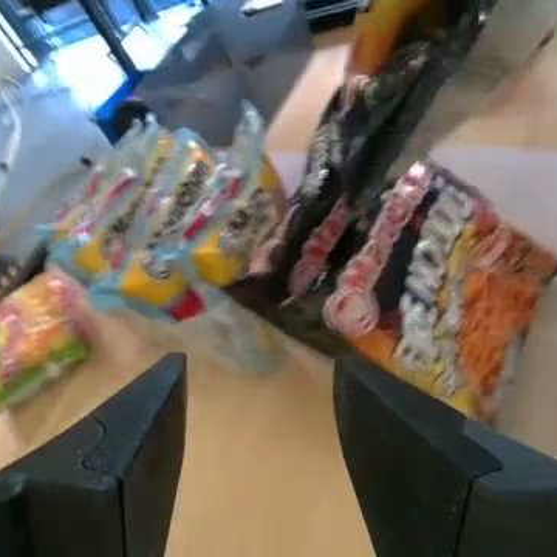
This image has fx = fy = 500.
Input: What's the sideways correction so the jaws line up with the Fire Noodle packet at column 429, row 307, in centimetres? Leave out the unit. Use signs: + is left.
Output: -9.0
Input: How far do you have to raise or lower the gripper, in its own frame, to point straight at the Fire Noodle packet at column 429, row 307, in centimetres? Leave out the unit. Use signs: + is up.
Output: -3.3
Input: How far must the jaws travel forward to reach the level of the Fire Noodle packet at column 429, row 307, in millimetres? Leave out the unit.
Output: 117
